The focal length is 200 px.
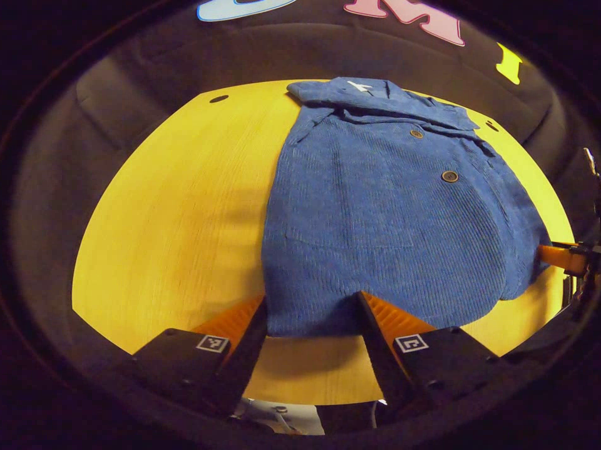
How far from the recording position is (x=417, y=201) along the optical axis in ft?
0.573

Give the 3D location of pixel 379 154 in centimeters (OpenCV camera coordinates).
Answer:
(9.3, -9.6, 21.2)

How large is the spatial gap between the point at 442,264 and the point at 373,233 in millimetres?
70

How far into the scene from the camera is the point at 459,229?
0.148m

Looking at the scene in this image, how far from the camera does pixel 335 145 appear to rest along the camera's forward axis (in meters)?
0.224

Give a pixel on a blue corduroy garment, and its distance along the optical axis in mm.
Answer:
[387,212], 170 mm

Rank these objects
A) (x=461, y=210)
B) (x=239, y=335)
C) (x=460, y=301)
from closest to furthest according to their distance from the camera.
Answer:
1. (x=239, y=335)
2. (x=460, y=301)
3. (x=461, y=210)

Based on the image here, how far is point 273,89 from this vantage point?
35.9 cm

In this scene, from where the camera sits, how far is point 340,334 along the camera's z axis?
4.52 inches

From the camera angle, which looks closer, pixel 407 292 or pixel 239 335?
pixel 239 335

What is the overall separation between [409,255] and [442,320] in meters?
0.069

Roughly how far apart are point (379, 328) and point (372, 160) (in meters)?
0.194

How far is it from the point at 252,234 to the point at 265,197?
4.5cm

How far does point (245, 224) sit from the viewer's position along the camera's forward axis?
176 millimetres

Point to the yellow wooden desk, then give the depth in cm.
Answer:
[174,212], 19.3 cm

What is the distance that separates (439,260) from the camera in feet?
0.452

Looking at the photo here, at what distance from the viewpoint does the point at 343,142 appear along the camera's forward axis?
22.5 cm

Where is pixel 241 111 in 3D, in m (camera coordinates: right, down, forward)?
(-0.113, -0.240, 0.305)

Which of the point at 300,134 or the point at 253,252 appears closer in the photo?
the point at 253,252
